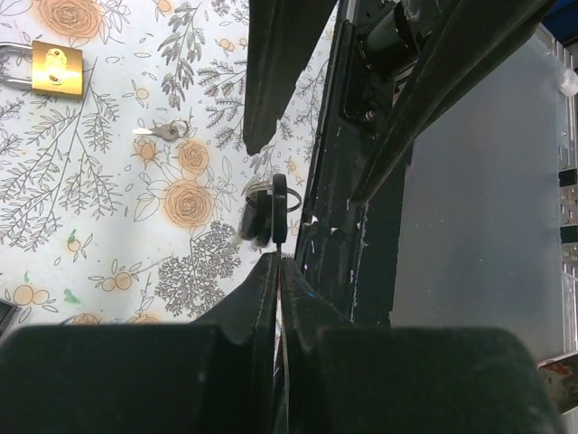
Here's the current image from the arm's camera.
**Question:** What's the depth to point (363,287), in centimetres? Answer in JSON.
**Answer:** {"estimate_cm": 37.0}

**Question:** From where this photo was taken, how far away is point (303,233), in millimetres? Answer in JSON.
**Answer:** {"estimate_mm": 348}

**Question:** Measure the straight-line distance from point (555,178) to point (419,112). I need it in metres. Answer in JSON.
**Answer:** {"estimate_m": 0.711}

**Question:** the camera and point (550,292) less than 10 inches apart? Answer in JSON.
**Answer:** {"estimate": false}

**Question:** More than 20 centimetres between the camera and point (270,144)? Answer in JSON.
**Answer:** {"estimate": true}

